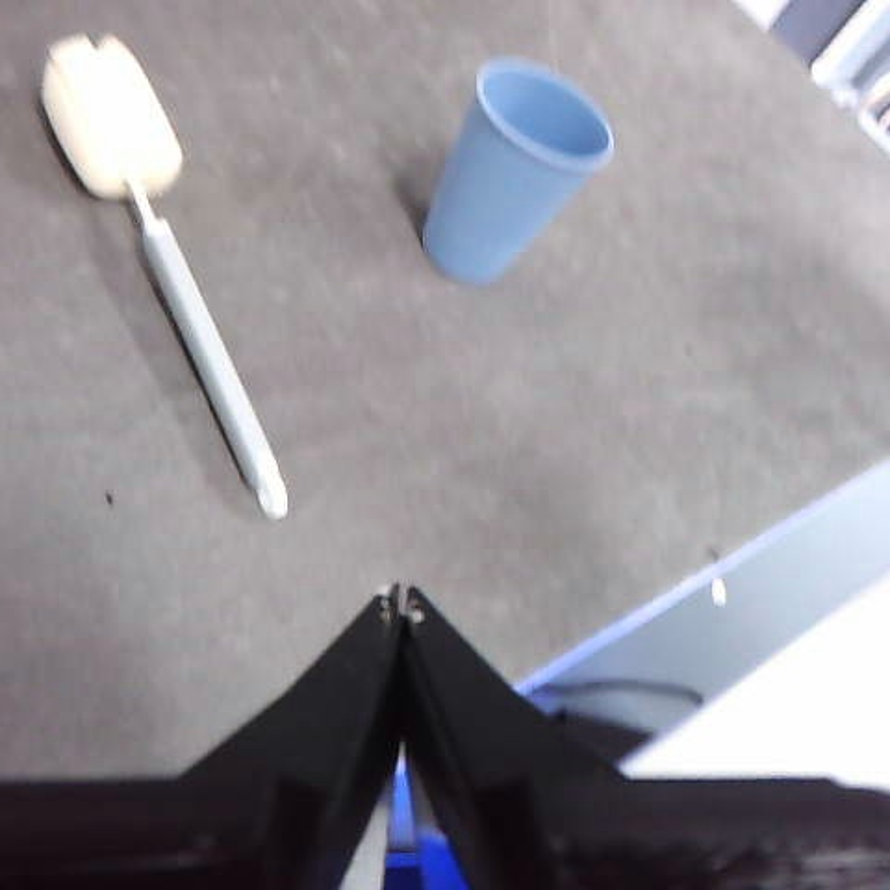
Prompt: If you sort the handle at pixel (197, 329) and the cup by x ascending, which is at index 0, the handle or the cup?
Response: the handle

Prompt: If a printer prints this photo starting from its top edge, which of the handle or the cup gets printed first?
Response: the cup

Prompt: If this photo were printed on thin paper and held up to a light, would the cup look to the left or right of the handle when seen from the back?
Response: left

